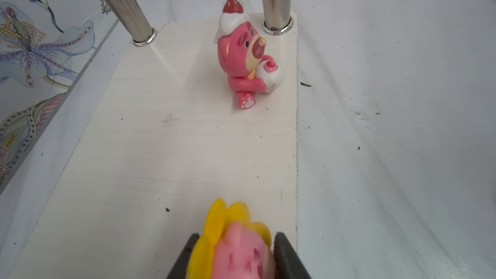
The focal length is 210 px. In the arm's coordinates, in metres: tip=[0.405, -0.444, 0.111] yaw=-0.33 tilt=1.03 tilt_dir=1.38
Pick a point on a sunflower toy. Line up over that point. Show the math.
Sunflower toy: pixel (230, 255)
Going straight down, the gripper lands at: (236, 247)
Offset right in the picture ~ 0.002 m
Offset up in the picture ~ -0.003 m
Picture right, in the arm's axes = (cos(yaw), sin(yaw)) = (cos(-0.33), sin(-0.33)) = (0.946, -0.324)
Picture up, in the arm's axes = (-sin(yaw), cos(yaw)) = (0.324, 0.946)
Move = offset right * picture right + offset up * picture up = 0.002 * (0.946, -0.324) + (-0.003) * (0.324, 0.946) = (0.001, -0.003) m
New position = tip + move = (0.405, -0.444) + (0.001, -0.003) = (0.406, -0.447) m
Length of the move = sqrt(0.001**2 + (-0.003)**2) = 0.003 m
Already lined up (within 0.02 m)? 0.003 < 0.02, so yes
